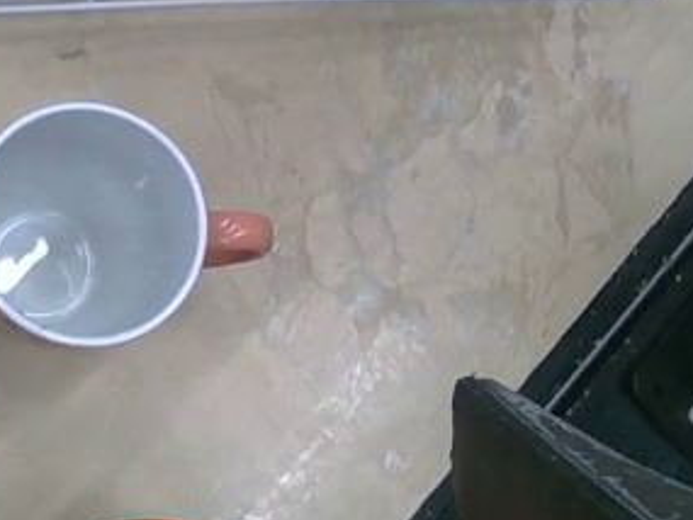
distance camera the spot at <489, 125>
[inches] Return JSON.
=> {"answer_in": 21.1}
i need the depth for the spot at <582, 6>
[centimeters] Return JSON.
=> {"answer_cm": 57.4}
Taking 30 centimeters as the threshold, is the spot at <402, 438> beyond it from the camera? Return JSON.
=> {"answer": true}
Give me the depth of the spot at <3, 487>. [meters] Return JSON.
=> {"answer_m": 0.408}
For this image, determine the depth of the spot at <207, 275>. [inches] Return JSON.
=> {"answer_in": 18.1}
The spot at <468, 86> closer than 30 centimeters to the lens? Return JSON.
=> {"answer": false}
